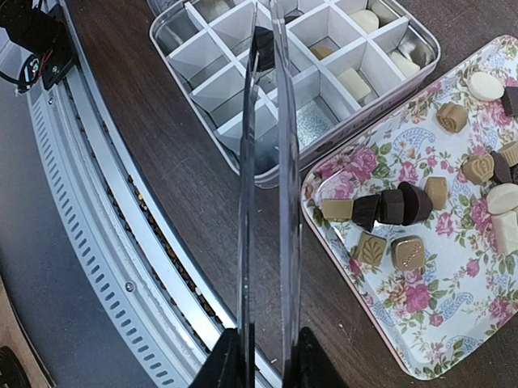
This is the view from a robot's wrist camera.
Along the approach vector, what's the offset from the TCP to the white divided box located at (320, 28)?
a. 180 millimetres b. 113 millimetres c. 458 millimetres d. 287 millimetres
a
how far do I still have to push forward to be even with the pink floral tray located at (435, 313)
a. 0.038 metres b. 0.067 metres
b
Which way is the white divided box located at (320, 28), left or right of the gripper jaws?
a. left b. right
b
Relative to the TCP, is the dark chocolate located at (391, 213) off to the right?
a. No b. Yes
b
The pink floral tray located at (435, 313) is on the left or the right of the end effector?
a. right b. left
a
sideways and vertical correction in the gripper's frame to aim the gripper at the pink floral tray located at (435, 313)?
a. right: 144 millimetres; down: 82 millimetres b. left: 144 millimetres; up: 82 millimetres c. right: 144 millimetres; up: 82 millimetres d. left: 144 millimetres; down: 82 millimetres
a
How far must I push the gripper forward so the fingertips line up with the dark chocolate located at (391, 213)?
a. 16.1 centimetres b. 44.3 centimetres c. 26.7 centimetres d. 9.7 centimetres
d
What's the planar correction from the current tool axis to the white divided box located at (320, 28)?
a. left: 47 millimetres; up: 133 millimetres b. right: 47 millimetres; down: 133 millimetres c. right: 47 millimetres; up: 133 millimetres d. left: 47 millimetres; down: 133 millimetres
c
